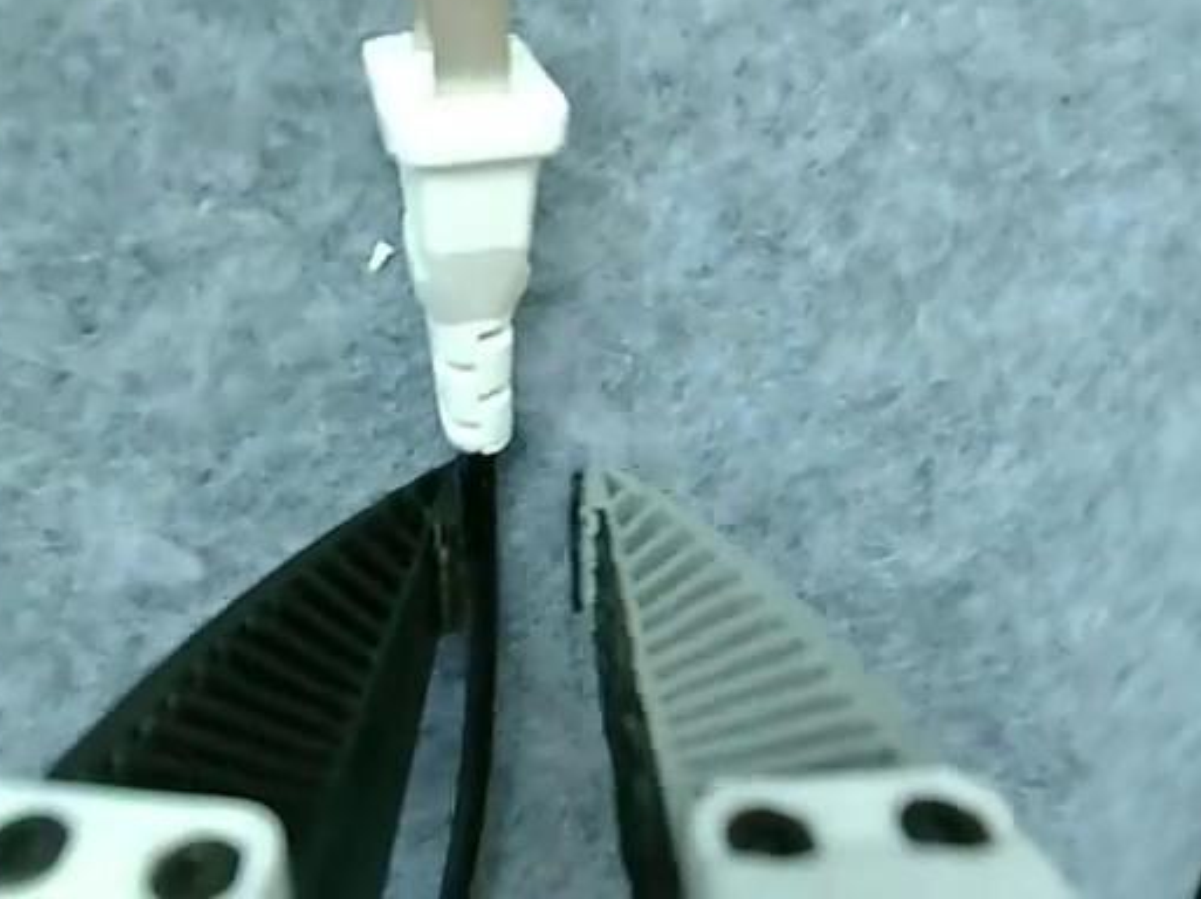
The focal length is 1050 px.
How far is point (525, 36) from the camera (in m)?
0.10
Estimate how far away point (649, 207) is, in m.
0.11
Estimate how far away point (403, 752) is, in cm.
10.7
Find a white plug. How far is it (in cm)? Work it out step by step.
Position in the image: (471, 113)
Endpoints: (399, 171), (566, 136)
Apparent size = √((566 − 399)² + (171 − 136)²) = 171 px
Real size ≈ 1.4 cm
Depth = focal length × real size ÷ apparent size = 1050 × 1.4 ÷ 171 = 8.6 cm
